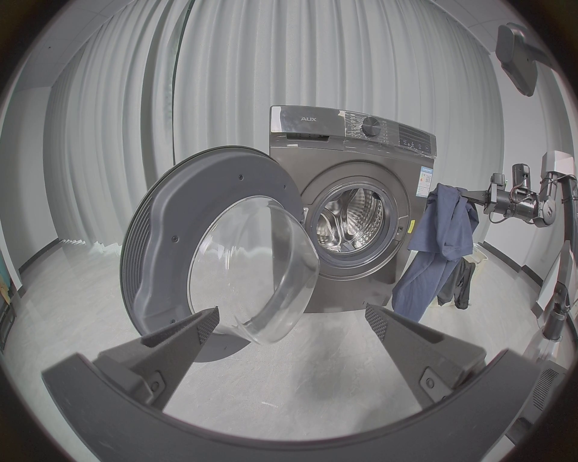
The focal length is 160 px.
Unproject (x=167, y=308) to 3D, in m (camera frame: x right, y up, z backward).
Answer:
(-0.157, -0.102, -0.157)

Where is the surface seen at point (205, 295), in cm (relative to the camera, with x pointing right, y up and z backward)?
(-11.8, -9.4, -19.7)

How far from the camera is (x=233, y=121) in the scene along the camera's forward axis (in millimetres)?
830

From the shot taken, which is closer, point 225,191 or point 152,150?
point 225,191

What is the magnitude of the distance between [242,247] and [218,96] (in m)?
1.05

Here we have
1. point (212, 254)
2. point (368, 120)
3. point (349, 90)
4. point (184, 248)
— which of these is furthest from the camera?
point (349, 90)

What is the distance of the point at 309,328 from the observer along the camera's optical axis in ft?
2.09

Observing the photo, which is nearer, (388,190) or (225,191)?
(225,191)

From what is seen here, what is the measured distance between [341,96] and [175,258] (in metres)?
1.15

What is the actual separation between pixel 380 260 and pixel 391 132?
476 millimetres

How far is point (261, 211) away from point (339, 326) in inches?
26.60

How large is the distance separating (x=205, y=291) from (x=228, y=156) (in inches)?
7.61

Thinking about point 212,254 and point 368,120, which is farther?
point 368,120

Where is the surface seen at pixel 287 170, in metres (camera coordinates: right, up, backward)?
(-0.005, 0.177, -0.443)

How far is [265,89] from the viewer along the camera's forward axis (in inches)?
29.15

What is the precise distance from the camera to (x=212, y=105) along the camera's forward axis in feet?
2.47

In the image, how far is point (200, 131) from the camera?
2.688 feet

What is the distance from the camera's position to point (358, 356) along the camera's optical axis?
49.5 centimetres

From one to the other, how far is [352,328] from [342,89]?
135.1 cm

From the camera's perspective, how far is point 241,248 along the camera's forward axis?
22.5 centimetres

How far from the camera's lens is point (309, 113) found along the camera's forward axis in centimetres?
37.4

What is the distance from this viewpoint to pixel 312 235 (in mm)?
533

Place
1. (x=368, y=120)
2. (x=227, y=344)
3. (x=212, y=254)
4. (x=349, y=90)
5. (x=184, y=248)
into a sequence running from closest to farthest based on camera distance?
(x=184, y=248), (x=212, y=254), (x=227, y=344), (x=368, y=120), (x=349, y=90)
